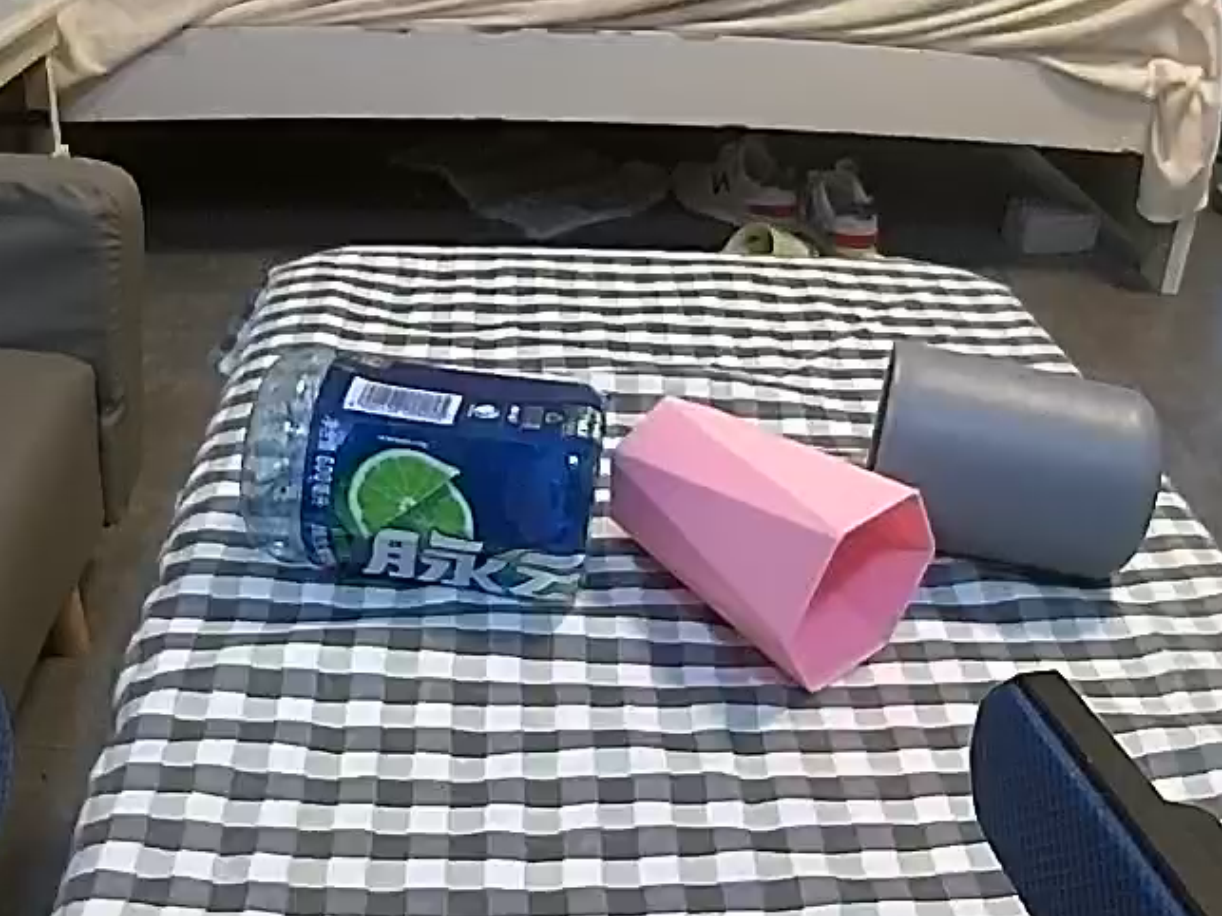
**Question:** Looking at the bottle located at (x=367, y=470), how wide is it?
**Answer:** 2.8in.

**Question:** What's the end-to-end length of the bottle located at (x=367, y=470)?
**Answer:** 4.3in.

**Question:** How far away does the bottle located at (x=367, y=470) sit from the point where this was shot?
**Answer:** 13.9in.

